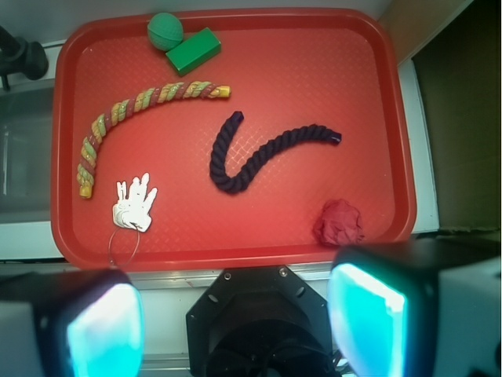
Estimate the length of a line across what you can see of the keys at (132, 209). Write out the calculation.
Actual span: about 5.9 cm
Endpoints: (129, 228), (138, 178)
Span in the image = sqrt((138 - 129)^2 + (228 - 178)^2) = 51 px
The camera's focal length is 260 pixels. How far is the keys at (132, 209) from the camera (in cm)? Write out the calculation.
Depth = focal length * actual span / span in the image = 260 * 5.9 / 51 = 30.1 cm
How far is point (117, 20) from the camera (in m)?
0.308
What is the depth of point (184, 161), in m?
0.305
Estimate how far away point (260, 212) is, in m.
0.302
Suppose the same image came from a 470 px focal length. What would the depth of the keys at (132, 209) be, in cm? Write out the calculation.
Depth = focal length * actual span / span in the image = 470 * 5.9 / 51 = 54.4 cm
